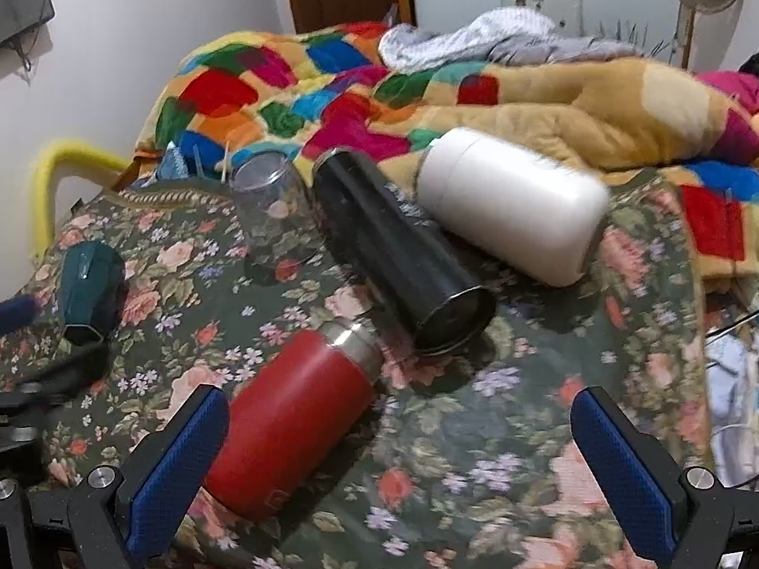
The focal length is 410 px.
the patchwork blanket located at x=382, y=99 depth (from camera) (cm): 75.3
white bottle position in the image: x=514, y=204
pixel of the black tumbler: x=402, y=256
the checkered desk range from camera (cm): Not in this picture.
